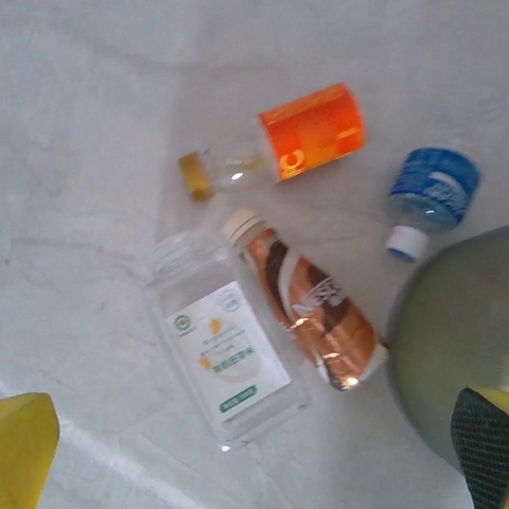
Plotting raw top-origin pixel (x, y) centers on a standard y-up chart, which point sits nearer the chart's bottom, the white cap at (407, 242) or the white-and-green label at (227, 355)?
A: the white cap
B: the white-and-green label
A
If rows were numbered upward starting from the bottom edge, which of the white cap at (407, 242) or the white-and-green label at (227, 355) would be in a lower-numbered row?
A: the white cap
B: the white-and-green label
B
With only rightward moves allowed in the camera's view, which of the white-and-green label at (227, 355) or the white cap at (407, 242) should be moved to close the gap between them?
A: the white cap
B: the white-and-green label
B
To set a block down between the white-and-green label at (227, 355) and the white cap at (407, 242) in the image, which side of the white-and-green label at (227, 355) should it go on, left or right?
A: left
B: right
B
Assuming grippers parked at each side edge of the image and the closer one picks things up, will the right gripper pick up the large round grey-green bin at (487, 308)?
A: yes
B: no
A
